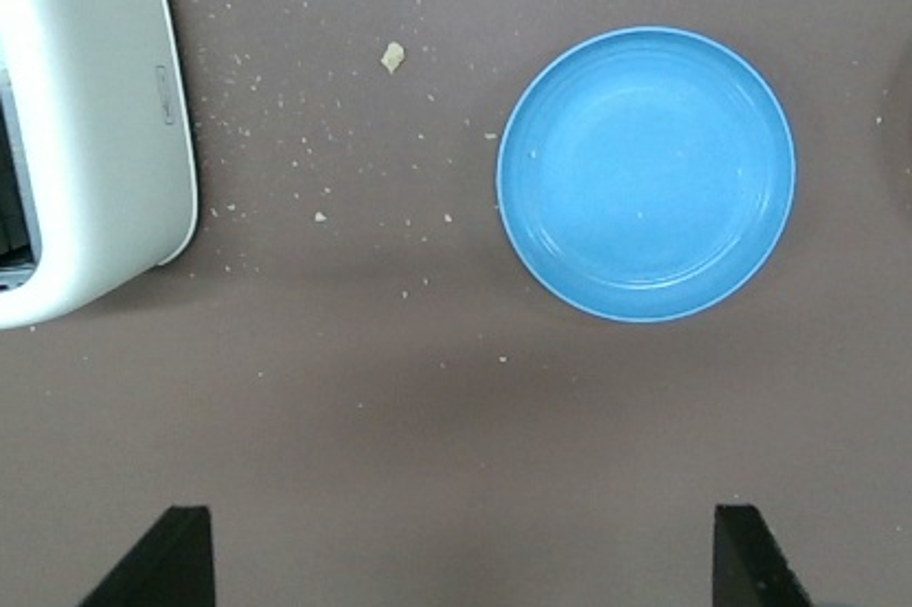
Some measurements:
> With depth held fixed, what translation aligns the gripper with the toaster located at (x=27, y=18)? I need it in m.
0.230 metres left; 0.130 metres up
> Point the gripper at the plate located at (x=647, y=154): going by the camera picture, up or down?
up
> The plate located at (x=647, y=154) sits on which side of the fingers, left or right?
right
